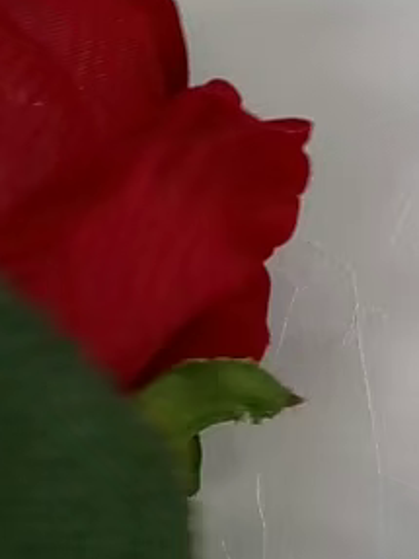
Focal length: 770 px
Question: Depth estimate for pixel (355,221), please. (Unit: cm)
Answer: 13.0

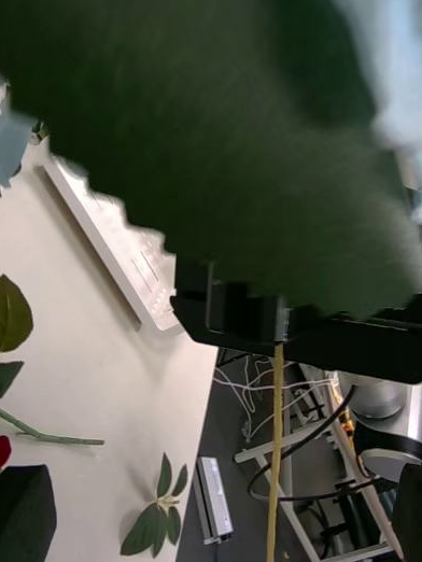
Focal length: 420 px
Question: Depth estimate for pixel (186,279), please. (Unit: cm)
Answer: 18.3

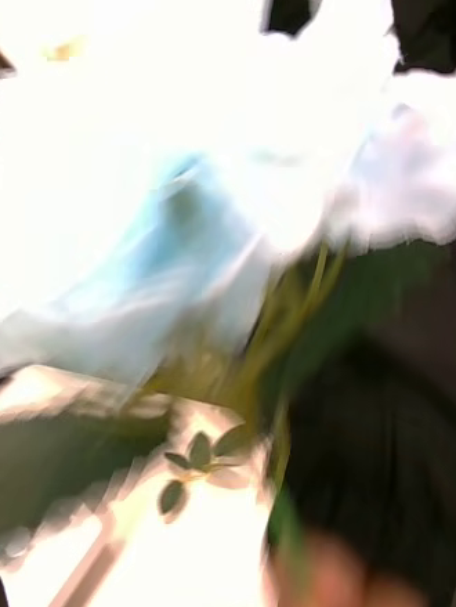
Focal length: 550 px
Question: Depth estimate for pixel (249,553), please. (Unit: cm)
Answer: 54.1

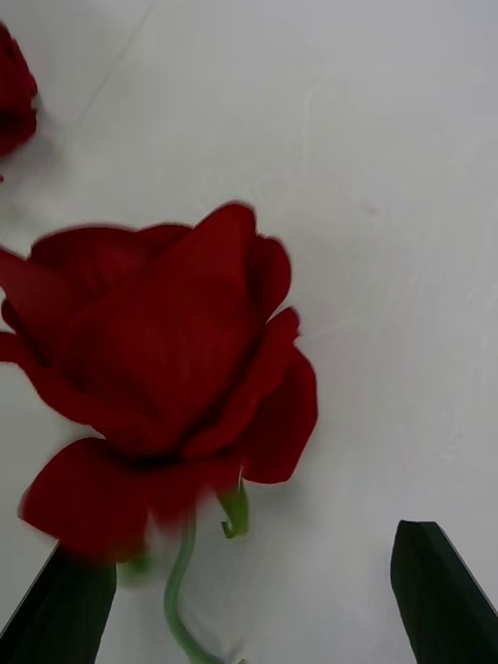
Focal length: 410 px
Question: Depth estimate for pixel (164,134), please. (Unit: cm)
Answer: 15.2

